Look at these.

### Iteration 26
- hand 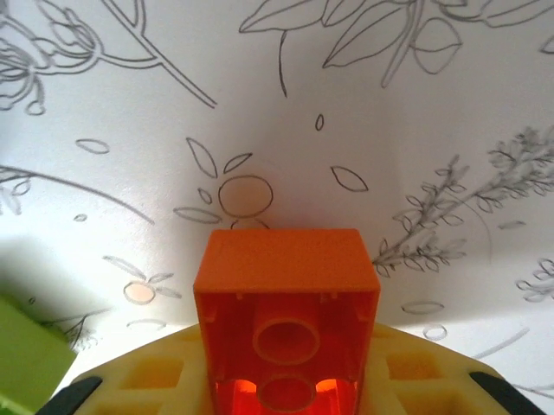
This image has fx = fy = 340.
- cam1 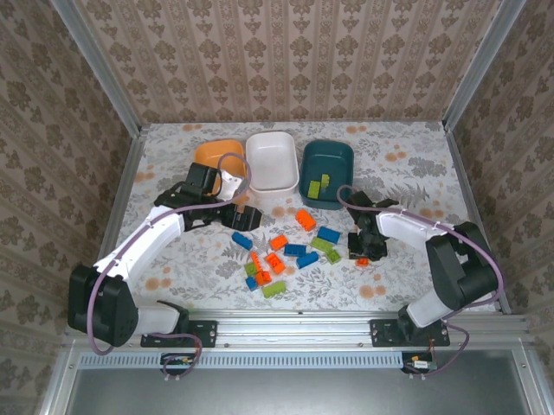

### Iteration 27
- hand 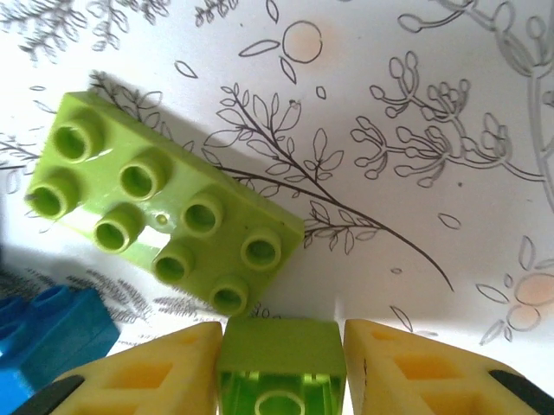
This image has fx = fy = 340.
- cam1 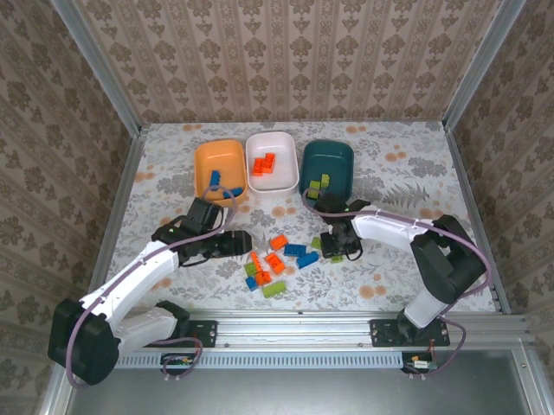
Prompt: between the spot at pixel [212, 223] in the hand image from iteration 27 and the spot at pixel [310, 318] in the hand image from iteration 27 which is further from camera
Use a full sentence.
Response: Of the spot at pixel [212, 223] in the hand image from iteration 27 and the spot at pixel [310, 318] in the hand image from iteration 27, the one sitting further away is the spot at pixel [310, 318] in the hand image from iteration 27.

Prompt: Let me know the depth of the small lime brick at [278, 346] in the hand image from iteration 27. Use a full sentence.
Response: By my estimate, the small lime brick at [278, 346] in the hand image from iteration 27 is 8.5 centimetres from the camera.

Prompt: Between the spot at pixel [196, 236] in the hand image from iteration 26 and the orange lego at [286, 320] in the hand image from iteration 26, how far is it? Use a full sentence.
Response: The orange lego at [286, 320] in the hand image from iteration 26 and the spot at pixel [196, 236] in the hand image from iteration 26 sit about 3.5 centimetres from each other.

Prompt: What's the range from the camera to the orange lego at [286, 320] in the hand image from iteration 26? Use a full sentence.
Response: Along the camera's viewing axis, the orange lego at [286, 320] in the hand image from iteration 26 is 6.0 centimetres out.

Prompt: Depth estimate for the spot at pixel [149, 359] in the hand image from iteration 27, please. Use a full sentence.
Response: The distance between the lens and the spot at pixel [149, 359] in the hand image from iteration 27 is 7.1 centimetres.

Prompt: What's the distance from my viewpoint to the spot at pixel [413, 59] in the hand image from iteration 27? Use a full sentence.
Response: The spot at pixel [413, 59] in the hand image from iteration 27 has a depth from the camera of 7.6 centimetres.

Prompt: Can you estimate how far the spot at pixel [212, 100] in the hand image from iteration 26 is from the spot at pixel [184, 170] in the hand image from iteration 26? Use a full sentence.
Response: The distance separating the spot at pixel [184, 170] in the hand image from iteration 26 and the spot at pixel [212, 100] in the hand image from iteration 26 is roughly 1.7 centimetres.

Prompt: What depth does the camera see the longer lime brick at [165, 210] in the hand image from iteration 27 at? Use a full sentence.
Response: Relative to the camera, the longer lime brick at [165, 210] in the hand image from iteration 27 sits at a depth of 8.2 centimetres.

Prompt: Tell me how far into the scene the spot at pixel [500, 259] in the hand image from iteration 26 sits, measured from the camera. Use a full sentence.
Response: The spot at pixel [500, 259] in the hand image from iteration 26 lies at roughly 8.6 centimetres from the camera.

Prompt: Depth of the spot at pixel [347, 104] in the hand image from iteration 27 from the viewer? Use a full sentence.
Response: The spot at pixel [347, 104] in the hand image from iteration 27 has a depth from the camera of 8.0 centimetres.

